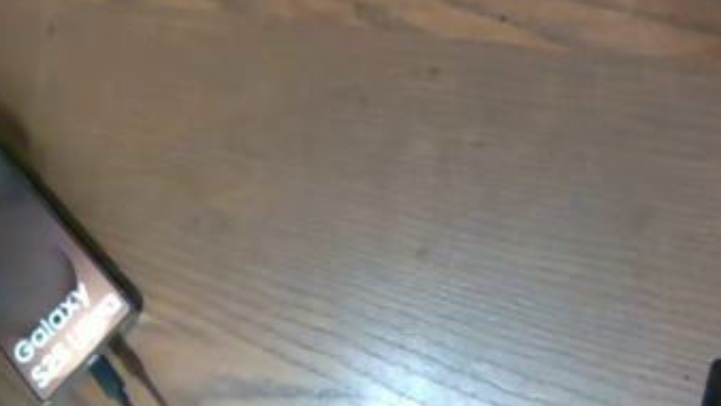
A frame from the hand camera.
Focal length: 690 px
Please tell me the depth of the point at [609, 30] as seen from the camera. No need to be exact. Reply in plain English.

Approximately 31 centimeters.

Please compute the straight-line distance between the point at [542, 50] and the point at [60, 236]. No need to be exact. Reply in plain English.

Straight line: 29 centimeters.

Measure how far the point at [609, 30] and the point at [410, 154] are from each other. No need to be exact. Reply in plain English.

That's roughly 10 centimeters.

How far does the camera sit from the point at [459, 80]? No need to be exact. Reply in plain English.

Depth: 33 centimeters.

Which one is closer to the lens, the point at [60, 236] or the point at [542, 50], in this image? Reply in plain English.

The point at [542, 50] is in front.

